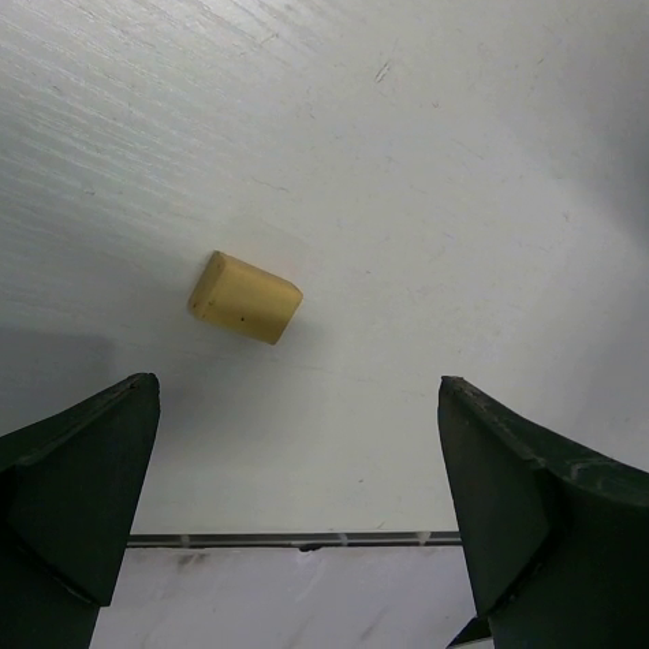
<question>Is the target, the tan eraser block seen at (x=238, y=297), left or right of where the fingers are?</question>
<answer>left</answer>
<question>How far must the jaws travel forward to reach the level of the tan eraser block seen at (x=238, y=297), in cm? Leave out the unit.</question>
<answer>3.7</answer>
